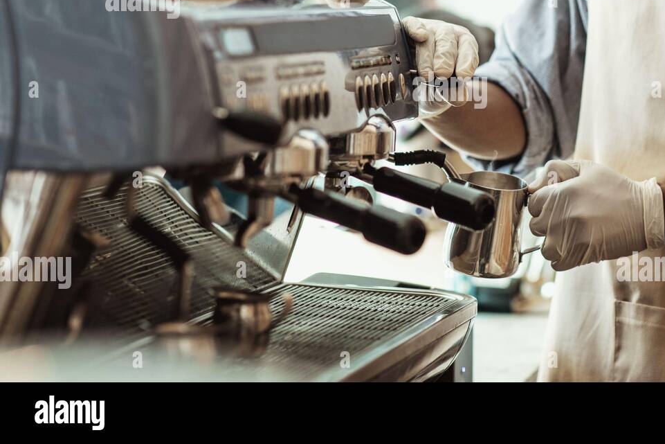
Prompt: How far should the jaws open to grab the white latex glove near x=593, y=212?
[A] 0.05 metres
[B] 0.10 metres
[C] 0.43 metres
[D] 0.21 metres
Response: B

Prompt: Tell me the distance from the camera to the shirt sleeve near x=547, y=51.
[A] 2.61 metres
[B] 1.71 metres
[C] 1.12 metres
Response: B

